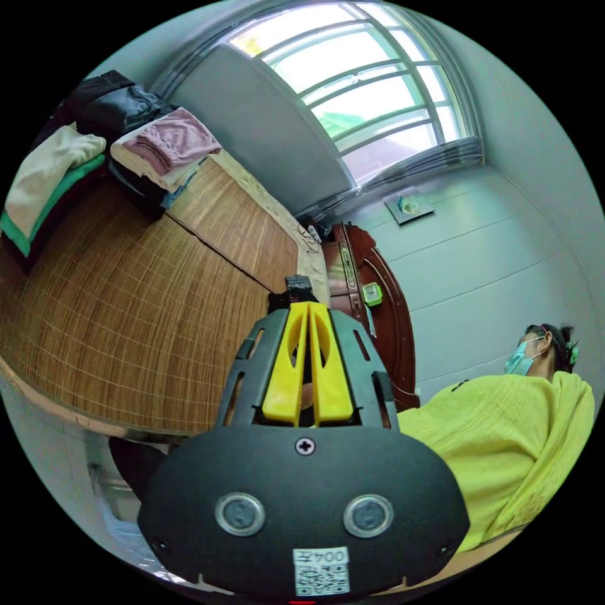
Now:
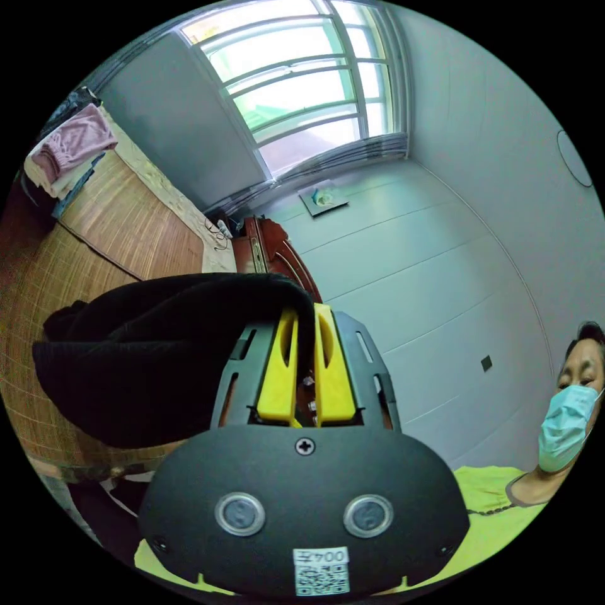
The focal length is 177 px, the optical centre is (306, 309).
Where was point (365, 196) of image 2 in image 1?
[450, 205]
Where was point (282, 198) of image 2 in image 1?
[367, 205]
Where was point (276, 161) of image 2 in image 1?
[358, 168]
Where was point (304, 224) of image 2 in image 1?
[391, 231]
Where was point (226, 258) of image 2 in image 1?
[317, 262]
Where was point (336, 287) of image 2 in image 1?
[423, 298]
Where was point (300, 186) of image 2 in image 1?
[385, 194]
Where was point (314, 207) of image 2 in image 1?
[400, 214]
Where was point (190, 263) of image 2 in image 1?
[287, 263]
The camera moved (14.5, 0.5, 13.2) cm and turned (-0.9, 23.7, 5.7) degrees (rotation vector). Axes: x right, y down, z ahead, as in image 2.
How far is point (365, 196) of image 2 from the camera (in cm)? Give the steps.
Match in image 1: (450, 205)
Lens distortion: too large to triangulate
Depth by eye ≈ 236.2 cm
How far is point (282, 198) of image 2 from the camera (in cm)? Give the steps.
Match in image 1: (367, 205)
Lens distortion: too large to triangulate
Depth by eye ≈ 271.2 cm
